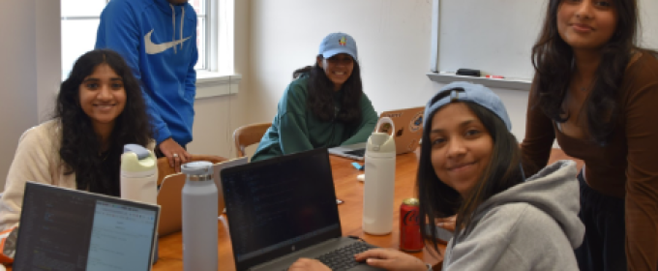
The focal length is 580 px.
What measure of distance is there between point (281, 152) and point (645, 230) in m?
1.57

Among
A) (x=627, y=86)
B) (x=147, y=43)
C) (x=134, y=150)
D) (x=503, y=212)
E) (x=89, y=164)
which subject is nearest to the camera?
(x=503, y=212)

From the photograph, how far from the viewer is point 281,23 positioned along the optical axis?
4461mm

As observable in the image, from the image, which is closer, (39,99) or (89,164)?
(89,164)

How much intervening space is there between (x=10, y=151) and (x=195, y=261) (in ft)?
6.79

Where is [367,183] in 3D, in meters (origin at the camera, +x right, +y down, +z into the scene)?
(0.11, 0.14, 1.64)

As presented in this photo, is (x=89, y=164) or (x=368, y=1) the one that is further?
(x=368, y=1)

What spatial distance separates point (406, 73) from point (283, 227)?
2619 millimetres

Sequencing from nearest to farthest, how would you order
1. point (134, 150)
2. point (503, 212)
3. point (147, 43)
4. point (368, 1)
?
point (503, 212), point (134, 150), point (147, 43), point (368, 1)

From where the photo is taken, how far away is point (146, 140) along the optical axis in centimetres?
202

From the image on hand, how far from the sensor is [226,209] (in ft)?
4.15

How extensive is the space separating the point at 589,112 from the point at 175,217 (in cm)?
116

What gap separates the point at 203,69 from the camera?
4.52m

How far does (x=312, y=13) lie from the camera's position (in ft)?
14.0

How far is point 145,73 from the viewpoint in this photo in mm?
2633

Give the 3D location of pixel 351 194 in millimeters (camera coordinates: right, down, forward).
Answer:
(80, 205, 2020)

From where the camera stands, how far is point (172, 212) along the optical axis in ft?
5.06

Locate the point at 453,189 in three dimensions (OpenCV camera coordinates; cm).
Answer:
(30, 13, 139)

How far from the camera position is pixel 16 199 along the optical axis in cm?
166

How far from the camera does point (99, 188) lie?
6.05 ft

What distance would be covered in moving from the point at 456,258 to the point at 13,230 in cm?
103

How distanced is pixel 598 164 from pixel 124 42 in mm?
1910

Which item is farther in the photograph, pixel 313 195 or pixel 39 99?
pixel 39 99
